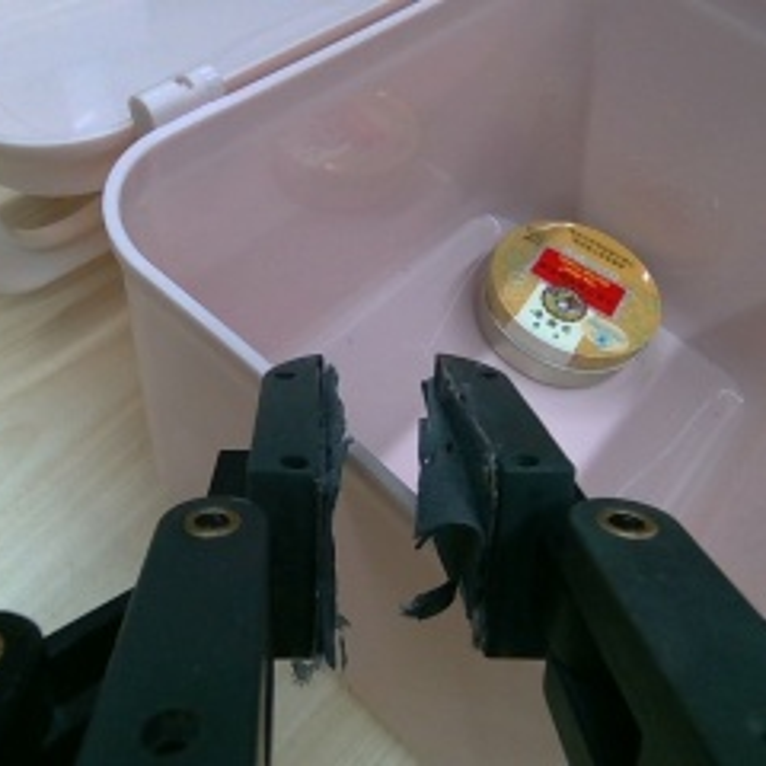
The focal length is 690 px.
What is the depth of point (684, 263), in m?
0.28
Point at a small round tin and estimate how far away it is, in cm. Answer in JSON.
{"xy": [569, 307], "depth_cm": 26.6}
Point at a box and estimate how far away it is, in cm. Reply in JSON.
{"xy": [700, 126], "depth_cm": 24.3}
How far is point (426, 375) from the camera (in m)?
0.27
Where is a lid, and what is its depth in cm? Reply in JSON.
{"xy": [27, 71], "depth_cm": 20.1}
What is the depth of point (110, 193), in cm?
13.0
